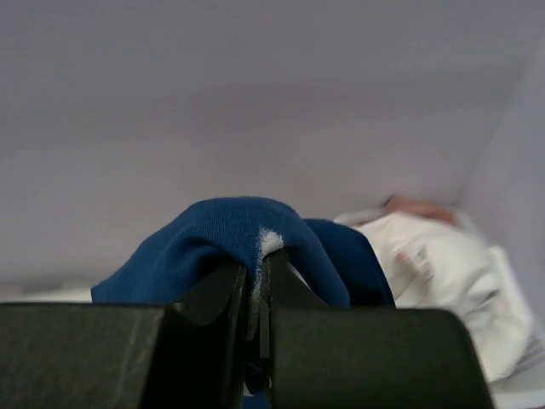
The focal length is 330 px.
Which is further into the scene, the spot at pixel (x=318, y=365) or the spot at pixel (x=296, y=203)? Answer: The spot at pixel (x=296, y=203).
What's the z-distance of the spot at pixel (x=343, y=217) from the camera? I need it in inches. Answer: Around 25.0 inches.
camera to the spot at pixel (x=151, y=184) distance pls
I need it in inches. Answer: Around 20.8 inches.
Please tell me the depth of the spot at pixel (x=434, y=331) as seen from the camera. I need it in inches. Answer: Around 1.3 inches.
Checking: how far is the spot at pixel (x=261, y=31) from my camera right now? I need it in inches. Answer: Around 15.6 inches.
